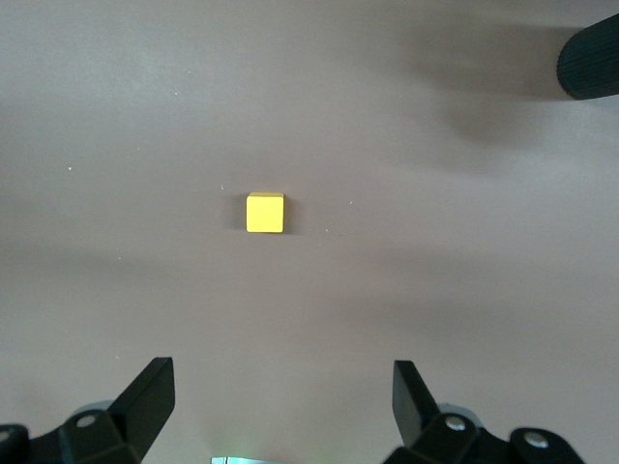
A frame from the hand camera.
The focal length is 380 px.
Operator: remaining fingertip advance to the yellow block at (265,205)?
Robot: roughly 35.4 cm
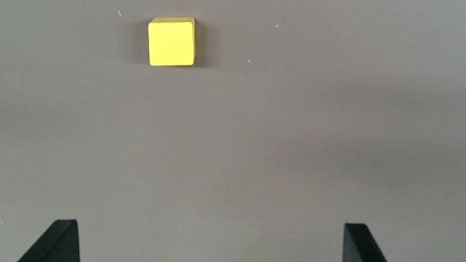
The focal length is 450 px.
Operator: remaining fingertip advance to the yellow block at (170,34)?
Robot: roughly 34.9 cm
